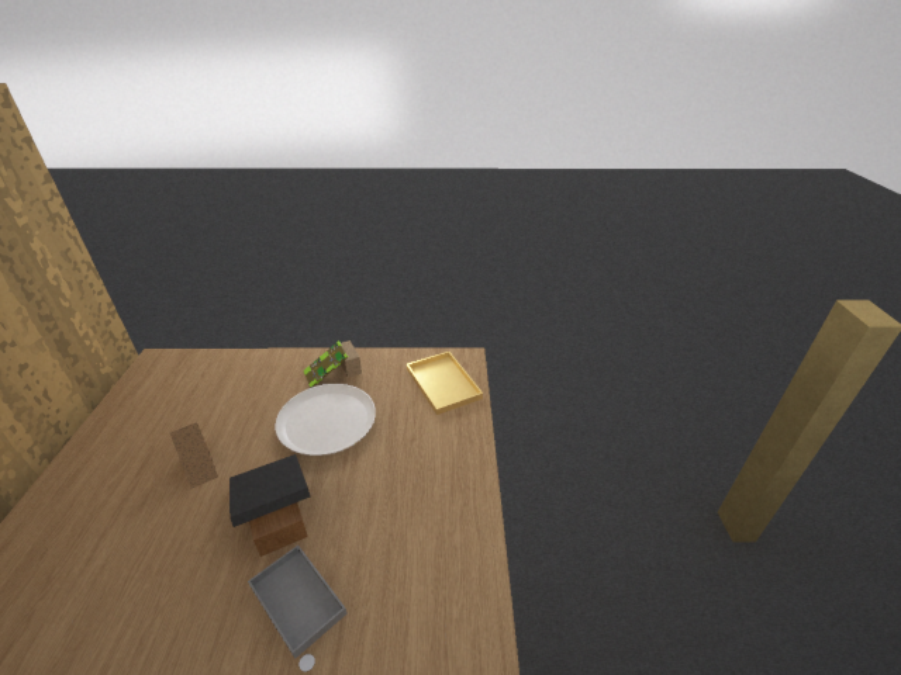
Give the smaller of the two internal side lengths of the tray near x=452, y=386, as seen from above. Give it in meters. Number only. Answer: 0.100
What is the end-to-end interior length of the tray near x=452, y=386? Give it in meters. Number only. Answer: 0.151
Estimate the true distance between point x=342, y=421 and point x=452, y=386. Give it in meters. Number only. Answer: 0.240
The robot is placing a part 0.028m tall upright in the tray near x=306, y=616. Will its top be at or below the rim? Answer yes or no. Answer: No.
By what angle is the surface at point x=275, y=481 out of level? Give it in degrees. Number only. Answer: 25
